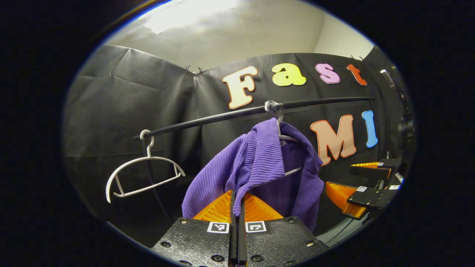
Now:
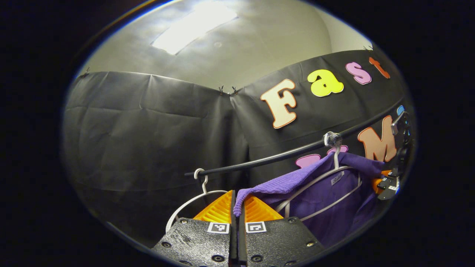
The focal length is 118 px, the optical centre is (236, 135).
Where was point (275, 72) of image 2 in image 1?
[243, 59]
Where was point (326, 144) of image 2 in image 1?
[267, 109]
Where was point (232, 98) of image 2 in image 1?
[195, 77]
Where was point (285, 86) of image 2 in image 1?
[248, 72]
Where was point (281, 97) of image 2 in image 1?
[242, 81]
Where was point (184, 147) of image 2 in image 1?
[139, 115]
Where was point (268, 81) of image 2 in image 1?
[234, 66]
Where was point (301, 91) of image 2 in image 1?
[263, 79]
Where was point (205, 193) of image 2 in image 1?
[149, 156]
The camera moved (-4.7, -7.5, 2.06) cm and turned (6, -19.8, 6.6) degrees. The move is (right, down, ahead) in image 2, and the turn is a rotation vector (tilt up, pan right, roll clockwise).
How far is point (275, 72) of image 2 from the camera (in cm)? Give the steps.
Match in image 1: (243, 59)
Lens distortion: too large to triangulate
Depth ≈ 79.1 cm
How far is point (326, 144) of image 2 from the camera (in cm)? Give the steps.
Match in image 1: (267, 109)
Lens distortion: too large to triangulate
Depth ≈ 19.1 cm
